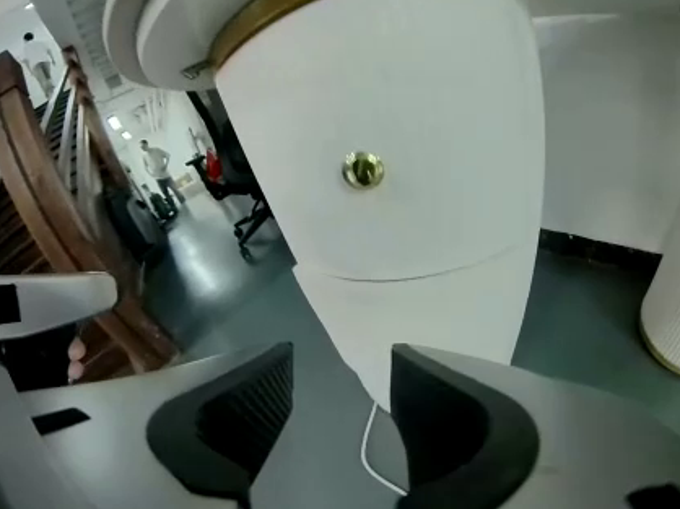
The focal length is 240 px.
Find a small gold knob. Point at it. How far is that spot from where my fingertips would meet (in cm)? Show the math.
Where the fingertips would meet: pixel (330, 337), depth ≈ 10.7 cm
Small gold knob: pixel (363, 169), depth ≈ 15.2 cm
Ahead = object depth - fingertip depth = 15.2 - 10.7 = 4.5 cm
Right of the fingertips ≈ 1.9 cm
Down from the fingertips ≈ -8.6 cm
Total distance = √(ahead² + right² + down²) = √(4.5² + 1.9² + (-8.6)²) = 9.9 cm
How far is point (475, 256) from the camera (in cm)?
19.6
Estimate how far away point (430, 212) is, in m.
0.17
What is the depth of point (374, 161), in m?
0.15
